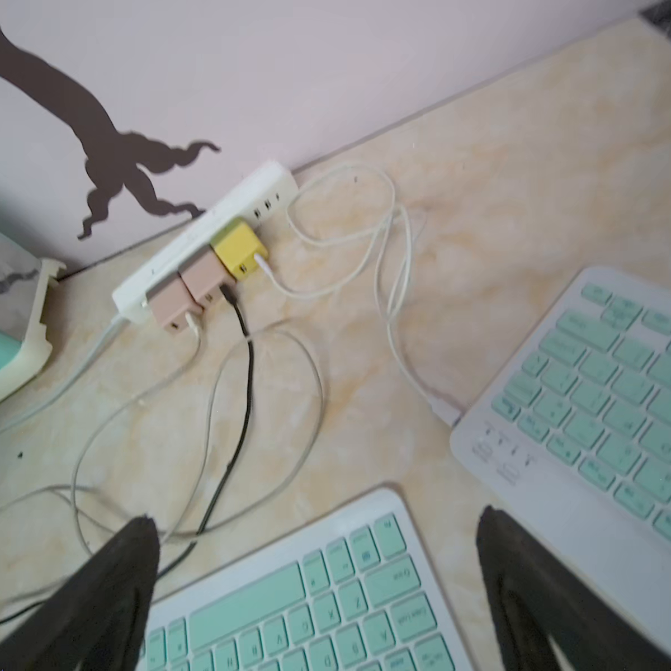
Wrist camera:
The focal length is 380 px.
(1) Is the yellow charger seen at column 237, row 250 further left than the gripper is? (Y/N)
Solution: Y
